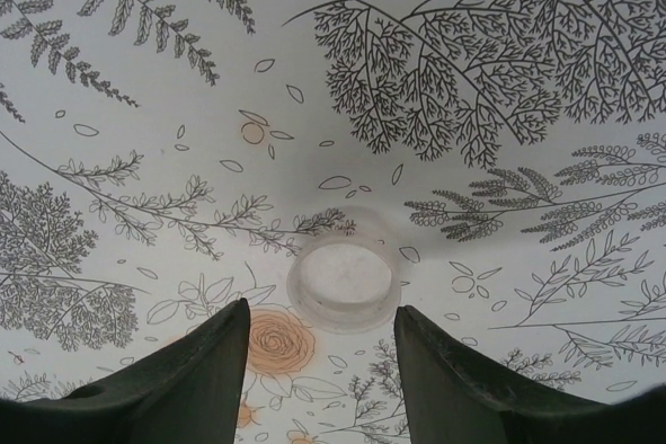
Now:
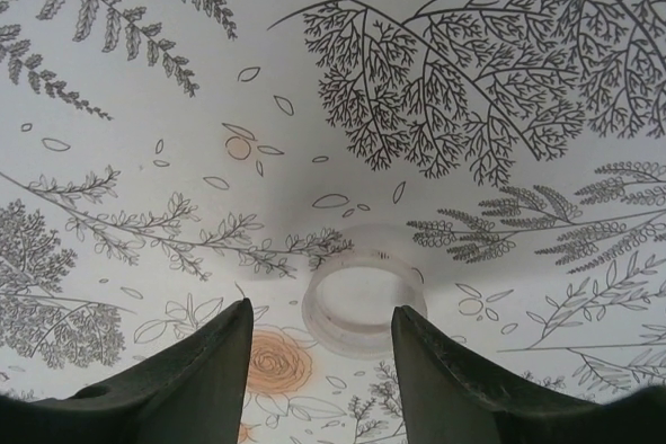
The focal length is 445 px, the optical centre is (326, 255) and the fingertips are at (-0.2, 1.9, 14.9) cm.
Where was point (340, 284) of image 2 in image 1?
[342, 264]
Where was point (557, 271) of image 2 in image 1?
[541, 248]
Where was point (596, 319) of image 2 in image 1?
[578, 296]
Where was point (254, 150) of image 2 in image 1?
[266, 135]
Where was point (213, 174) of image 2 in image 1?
[229, 157]
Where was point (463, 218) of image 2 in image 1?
[455, 198]
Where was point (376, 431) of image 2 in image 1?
[375, 411]
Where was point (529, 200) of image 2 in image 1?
[514, 181]
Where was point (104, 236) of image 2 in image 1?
[124, 217]
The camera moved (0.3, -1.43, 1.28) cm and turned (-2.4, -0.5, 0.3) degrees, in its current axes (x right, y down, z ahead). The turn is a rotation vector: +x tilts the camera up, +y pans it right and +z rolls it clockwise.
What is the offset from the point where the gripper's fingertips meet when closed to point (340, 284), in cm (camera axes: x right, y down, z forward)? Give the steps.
In image 1: (342, 264)
Lens distortion: small
Corrected for the turn = (342, 264) rotated by (2.4, 0.5, -0.3) degrees = (346, 245)
Shift in y = 245 - 284 = -39 px
Pixels from centre = 245 - 255 = -10 px
Depth = (focal length × move down - pixels from centre × move ahead) / shift = (445 × (-1.43) - (-10) × 1.28) / (-39) = (-636.35 - (-12.8)) / (-39) = -623.55 / (-39) = 16.0 cm
Right of the camera = (x - centre x) × depth / focal length = (340 - 326) × 16.0 / 445 = 0.5 cm
Down from the camera = (y - centre y) × depth / focal length = (284 - 255) × 16.0 / 445 = 1.0 cm
From the fingertips = (right, down, depth) - fingertips = (0.5, 1.0, 16.0) - (-0.2, 1.9, 14.9) = (0.7, -0.9, 1.1) cm
If I closed now, would that point be between the fingertips? maybe
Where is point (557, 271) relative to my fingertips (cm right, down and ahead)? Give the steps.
In image 1: (541, 248)
Lens distortion: small
Corrected for the turn = (541, 248) rotated by (2.4, 0.5, -0.3) degrees = (546, 228)
Shift in y = 228 - 271 = -43 px
Pixels from centre = 228 - 255 = -27 px
Depth = (focal length × move down - pixels from centre × move ahead) / shift = (445 × (-1.43) - (-27) × 1.28) / (-43) = (-636.35 - (-34.56)) / (-43) = -601.79 / (-43) = 14.0 cm
Right of the camera = (x - centre x) × depth / focal length = (557 - 326) × 14.0 / 445 = 7.3 cm
Down from the camera = (y - centre y) × depth / focal length = (271 - 255) × 14.0 / 445 = 0.5 cm
From the fingertips = (right, down, depth) - fingertips = (7.3, 0.5, 14.0) - (-0.2, 1.9, 14.9) = (7.5, -1.4, -0.9) cm
If I closed now, would that point be between the fingertips? no
